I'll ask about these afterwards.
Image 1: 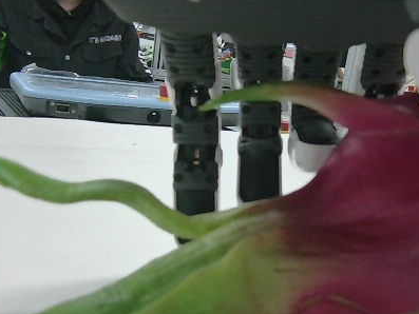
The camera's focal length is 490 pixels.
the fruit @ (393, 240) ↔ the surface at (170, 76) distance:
7.2 cm
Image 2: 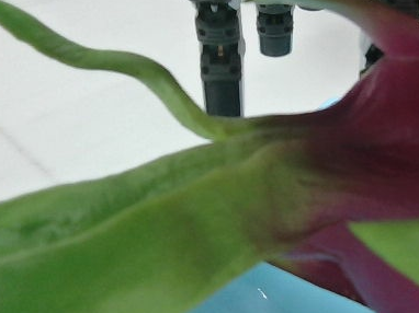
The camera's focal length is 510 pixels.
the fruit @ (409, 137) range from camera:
10.9 cm
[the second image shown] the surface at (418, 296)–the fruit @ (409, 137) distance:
3.4 cm
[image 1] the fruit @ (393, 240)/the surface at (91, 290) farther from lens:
the surface at (91, 290)
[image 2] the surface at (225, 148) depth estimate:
12.3 cm
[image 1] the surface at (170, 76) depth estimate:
13.5 cm
